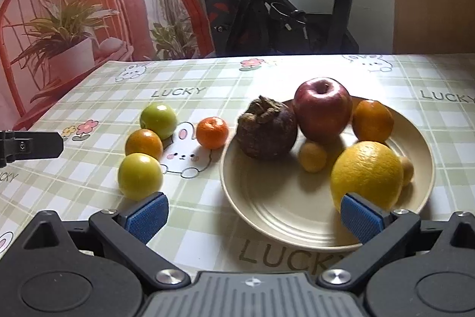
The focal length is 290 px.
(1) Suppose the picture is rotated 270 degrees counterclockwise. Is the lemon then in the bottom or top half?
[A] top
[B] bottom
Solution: B
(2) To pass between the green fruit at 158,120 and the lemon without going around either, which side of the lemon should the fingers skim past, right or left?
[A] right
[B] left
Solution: B
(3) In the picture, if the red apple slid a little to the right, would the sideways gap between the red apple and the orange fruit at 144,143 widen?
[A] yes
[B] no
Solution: A
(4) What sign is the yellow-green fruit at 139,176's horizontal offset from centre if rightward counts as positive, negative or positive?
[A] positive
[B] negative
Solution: B
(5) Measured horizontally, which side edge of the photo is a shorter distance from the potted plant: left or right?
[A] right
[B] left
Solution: B
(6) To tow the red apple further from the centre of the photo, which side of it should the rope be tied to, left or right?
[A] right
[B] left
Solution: A
